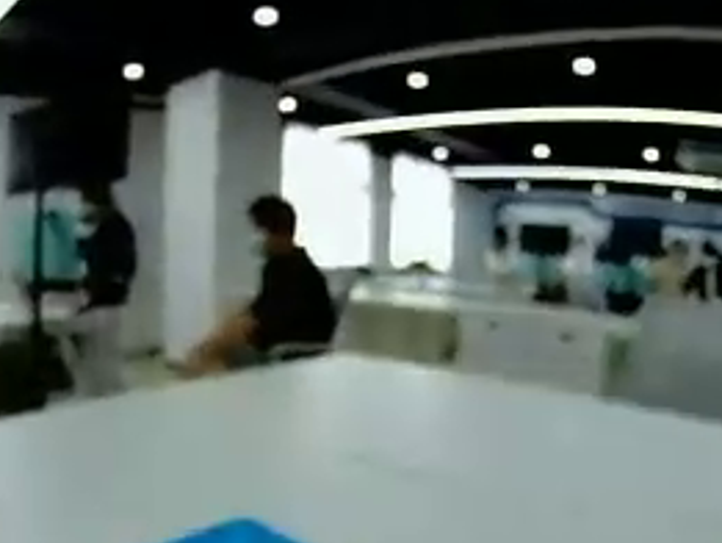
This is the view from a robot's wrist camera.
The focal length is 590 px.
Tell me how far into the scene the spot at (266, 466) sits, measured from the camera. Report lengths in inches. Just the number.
25

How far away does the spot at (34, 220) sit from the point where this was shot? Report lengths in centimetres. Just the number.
177

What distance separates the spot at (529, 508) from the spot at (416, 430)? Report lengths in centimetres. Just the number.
27

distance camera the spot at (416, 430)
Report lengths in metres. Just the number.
0.80

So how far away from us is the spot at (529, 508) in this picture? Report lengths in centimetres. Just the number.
55

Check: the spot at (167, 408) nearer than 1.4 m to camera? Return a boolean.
True

